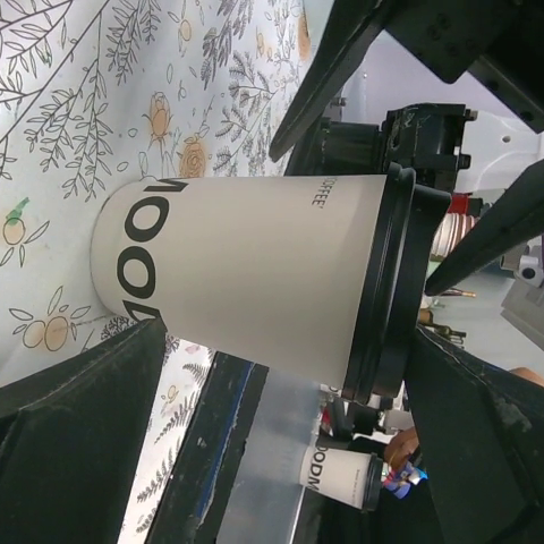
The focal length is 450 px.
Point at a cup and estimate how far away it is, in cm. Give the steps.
Position in the image: (347, 476)
Edges: (335, 499), (348, 451)
Size in pixels = √((348 - 335)² + (499 - 451)²) = 50 px
Actual size ≈ 7.6 cm
Depth = focal length × actual size / size in pixels = 450 × 7.6 / 50 = 68.4 cm
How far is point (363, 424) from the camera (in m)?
1.101
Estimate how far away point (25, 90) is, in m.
0.134
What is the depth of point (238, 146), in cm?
28.8
